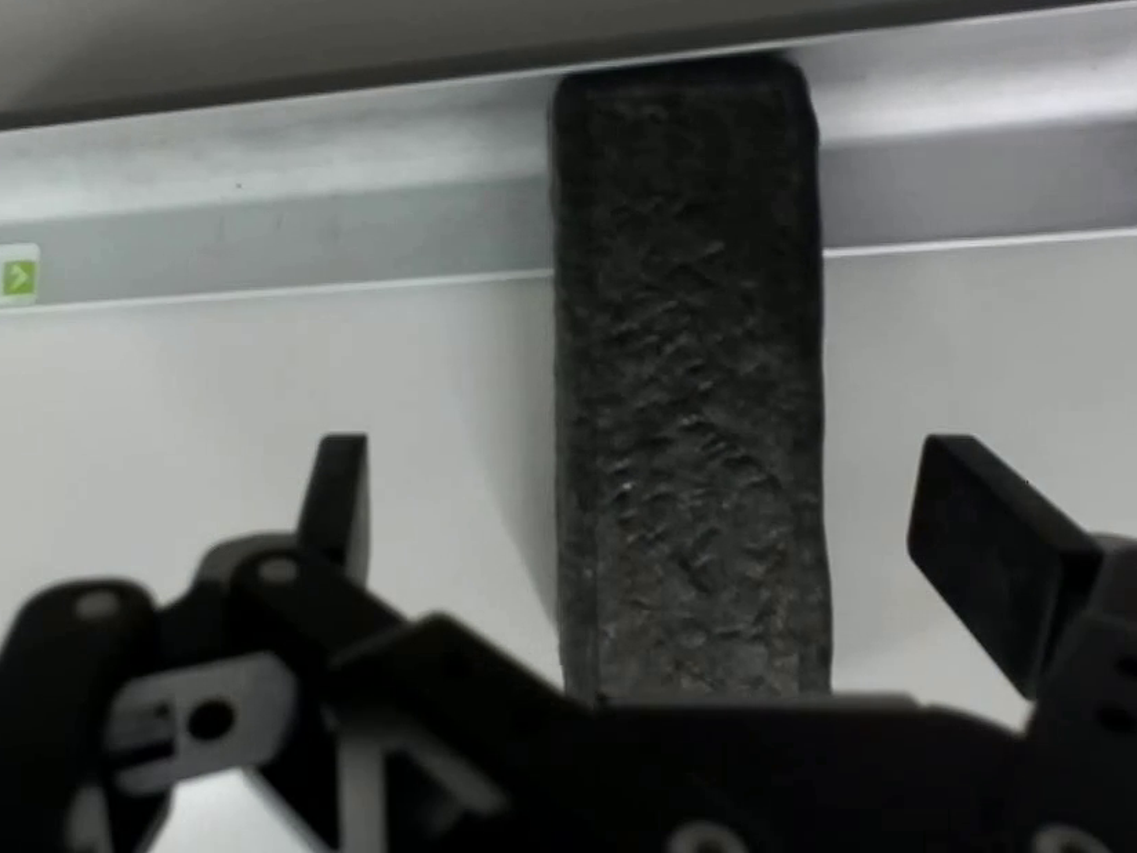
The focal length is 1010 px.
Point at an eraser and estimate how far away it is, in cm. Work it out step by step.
Location: (693, 371)
Edge pixels: (555, 383), (823, 376)
Span in pixels = sqrt((823 - 555)^2 + (383 - 376)^2) = 268 px
True span: about 4.9 cm
Depth = focal length * true span / span in pixels = 1010 * 4.9 / 268 = 18.5 cm
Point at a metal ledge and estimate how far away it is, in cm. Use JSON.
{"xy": [220, 206], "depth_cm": 25.8}
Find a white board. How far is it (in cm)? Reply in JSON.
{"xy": [151, 439], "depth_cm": 26.4}
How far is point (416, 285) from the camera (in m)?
0.248
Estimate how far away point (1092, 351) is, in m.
0.210
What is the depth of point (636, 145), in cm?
19.1
